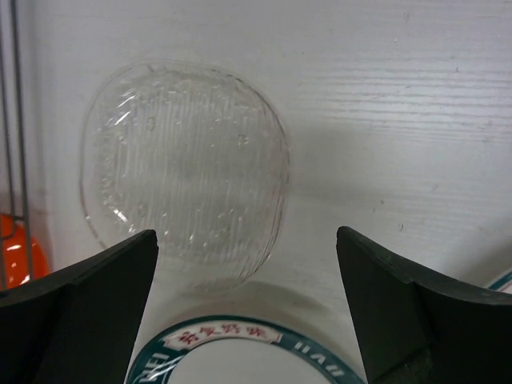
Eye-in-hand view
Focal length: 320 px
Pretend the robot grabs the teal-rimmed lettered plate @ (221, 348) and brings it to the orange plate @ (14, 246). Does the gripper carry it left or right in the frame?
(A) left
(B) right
A
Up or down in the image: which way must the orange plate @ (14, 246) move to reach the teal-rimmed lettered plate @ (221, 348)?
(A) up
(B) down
B
